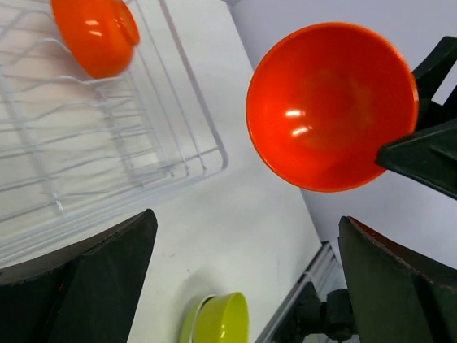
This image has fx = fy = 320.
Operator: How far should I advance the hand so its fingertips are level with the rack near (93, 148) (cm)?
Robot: 21.1
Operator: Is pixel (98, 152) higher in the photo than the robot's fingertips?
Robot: yes
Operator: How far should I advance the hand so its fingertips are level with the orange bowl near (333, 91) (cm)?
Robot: 11.8
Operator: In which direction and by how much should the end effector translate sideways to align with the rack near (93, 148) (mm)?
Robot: left: 211
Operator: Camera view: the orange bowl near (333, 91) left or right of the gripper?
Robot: right
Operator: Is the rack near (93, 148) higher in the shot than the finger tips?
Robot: yes
